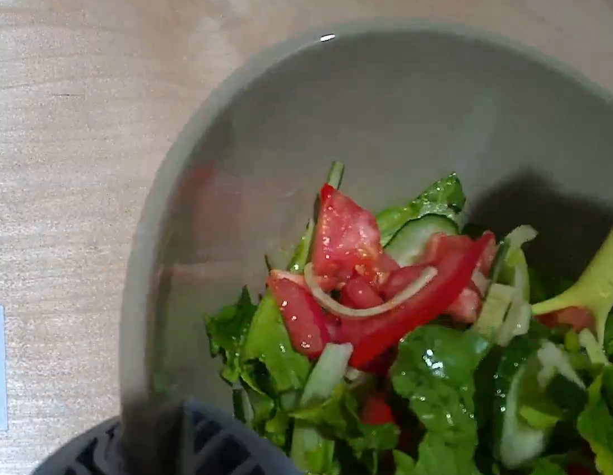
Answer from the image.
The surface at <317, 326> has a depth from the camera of 0.158 meters.
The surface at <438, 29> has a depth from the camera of 0.174 meters.
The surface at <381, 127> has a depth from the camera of 0.186 meters.
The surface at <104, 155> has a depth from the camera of 0.226 meters.
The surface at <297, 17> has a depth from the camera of 0.322 meters.
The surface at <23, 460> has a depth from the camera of 0.156 meters.
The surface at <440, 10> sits 0.381 meters from the camera.
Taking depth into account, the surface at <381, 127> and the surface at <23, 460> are 0.160 meters apart.
